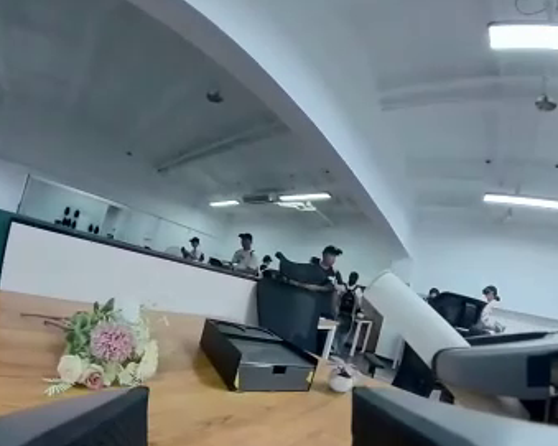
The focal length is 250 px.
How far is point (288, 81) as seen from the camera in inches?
62.26

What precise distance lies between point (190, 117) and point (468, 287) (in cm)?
571.6

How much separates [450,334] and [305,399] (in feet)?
1.322

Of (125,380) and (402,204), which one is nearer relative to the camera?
(125,380)

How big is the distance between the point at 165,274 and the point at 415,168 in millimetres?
4350

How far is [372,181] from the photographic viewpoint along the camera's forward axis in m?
2.776

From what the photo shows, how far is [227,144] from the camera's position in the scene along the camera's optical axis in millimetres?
4576

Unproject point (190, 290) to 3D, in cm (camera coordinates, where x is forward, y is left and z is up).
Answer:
(96.2, 36.9, -27.5)

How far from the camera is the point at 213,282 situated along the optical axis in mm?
1058

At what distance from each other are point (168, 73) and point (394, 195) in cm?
355.1

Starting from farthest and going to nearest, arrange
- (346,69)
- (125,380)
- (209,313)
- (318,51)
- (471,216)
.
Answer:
1. (471,216)
2. (346,69)
3. (318,51)
4. (209,313)
5. (125,380)

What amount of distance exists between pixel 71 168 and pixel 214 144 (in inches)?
121.06

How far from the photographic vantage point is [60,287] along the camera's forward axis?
57.6 centimetres

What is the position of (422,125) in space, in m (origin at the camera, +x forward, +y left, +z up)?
(3.184, -1.930, 1.357)

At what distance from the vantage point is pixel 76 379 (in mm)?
232

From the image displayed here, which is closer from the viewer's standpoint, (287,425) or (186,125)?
(287,425)

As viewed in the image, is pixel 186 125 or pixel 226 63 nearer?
pixel 226 63

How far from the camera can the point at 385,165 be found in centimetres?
320.6

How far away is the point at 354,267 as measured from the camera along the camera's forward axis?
5074mm

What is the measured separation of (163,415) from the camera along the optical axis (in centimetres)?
25.5

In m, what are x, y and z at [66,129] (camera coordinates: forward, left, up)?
(4.086, 4.281, 2.173)

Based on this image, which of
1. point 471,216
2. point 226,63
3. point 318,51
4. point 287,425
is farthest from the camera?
point 471,216

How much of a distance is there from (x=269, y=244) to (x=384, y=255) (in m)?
2.518
